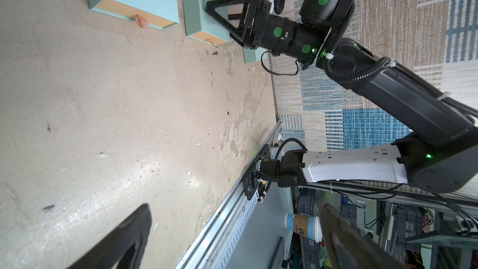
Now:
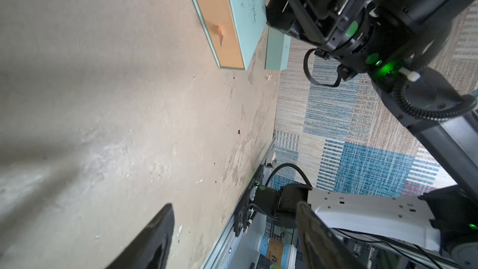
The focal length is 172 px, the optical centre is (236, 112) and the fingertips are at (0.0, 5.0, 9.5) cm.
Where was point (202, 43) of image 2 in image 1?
[179, 55]
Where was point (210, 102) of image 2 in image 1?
[194, 92]
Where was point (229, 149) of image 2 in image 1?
[221, 126]
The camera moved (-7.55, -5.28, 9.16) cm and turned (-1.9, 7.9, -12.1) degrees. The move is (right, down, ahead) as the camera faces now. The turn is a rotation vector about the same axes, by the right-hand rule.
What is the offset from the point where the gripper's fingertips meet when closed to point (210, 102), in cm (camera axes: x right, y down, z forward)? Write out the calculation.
Match in image 1: (194, 92)
Lens distortion: small
Corrected for the turn = (194, 92) rotated by (1.9, -7.9, 12.1) degrees = (174, 74)
Shift in x = 174 - 210 = -36 px
Pixels from centre = 174 - 236 = -62 px
Depth = (focal length * move right - pixels from centre * move ahead) / shift = (172 * (-7.55) - (-62) * 9.16) / (-36) = (-1298.6 - (-567.92)) / (-36) = -730.68 / (-36) = 20.3 cm
Right of the camera = (x - centre x) * depth / focal length = (210 - 236) * 20.3 / 172 = -3.1 cm
Down from the camera = (y - centre y) * depth / focal length = (102 - 112) * 20.3 / 172 = -1.2 cm
Offset = (right, down, depth) - fingertips = (-3.1, -1.2, 20.3) - (0.0, 5.0, 9.5) = (-3.1, -6.2, 10.8) cm
Is that point where the fingertips would close? no
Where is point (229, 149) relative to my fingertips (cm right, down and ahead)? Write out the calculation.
Match in image 1: (221, 126)
Lens distortion: small
Corrected for the turn = (221, 126) rotated by (1.9, -7.9, 12.1) degrees = (195, 115)
Shift in x = 195 - 229 = -34 px
Pixels from centre = 195 - 236 = -41 px
Depth = (focal length * move right - pixels from centre * move ahead) / shift = (172 * (-7.55) - (-41) * 9.16) / (-34) = (-1298.6 - (-375.56)) / (-34) = -923.04 / (-34) = 27.1 cm
Right of the camera ~ -1.2 cm
Down from the camera ~ 5.6 cm
Offset = (right, down, depth) - fingertips = (-1.2, 5.6, 27.1) - (0.0, 5.0, 9.5) = (-1.2, 0.6, 17.6) cm
Is that point where the fingertips would close? no
